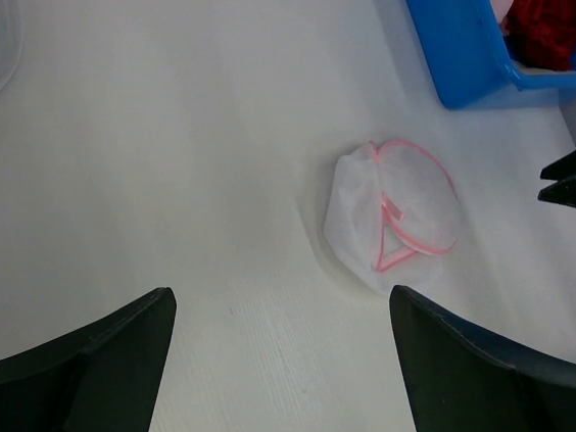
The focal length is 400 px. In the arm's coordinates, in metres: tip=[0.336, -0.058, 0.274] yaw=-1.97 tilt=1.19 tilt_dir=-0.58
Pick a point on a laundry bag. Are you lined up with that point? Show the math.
Laundry bag: pixel (391, 227)
Going straight down, the gripper lands at: (172, 336)
Gap right in the picture ≈ 0.250 m
Gap up in the picture ≈ 0.137 m
Picture right, in the arm's axes = (cos(yaw), sin(yaw)) = (cos(-1.97), sin(-1.97)) = (-0.389, -0.921)
Picture up, in the arm's axes = (-sin(yaw), cos(yaw)) = (0.921, -0.389)
Move = gap right × picture right + gap up × picture up = 0.250 × (-0.389, -0.921) + 0.137 × (0.921, -0.389) = (0.029, -0.284) m
Target = tip + move = (0.336, -0.058) + (0.029, -0.284) = (0.365, -0.342) m
Length of the move = √(0.029² + (-0.284)²) = 0.285 m
Lined up (within 0.02 m)? 0.285 ≥ 0.02, so no
